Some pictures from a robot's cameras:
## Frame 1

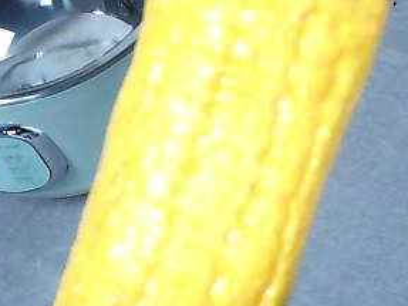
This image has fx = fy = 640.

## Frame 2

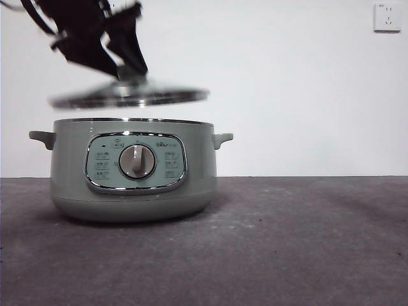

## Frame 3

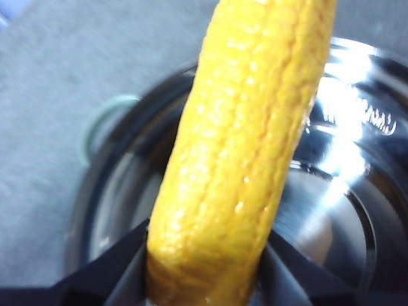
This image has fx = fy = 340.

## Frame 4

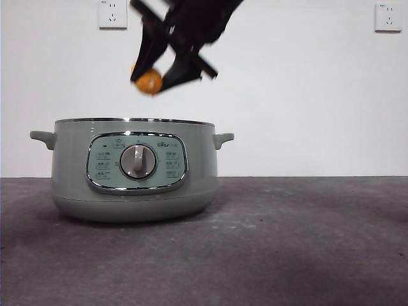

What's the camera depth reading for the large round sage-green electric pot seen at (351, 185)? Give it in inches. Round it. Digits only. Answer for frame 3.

10

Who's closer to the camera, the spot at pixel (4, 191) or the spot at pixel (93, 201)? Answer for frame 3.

spot at pixel (93, 201)

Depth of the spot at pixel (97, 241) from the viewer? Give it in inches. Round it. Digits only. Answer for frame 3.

9

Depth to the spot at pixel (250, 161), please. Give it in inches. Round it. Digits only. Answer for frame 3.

4

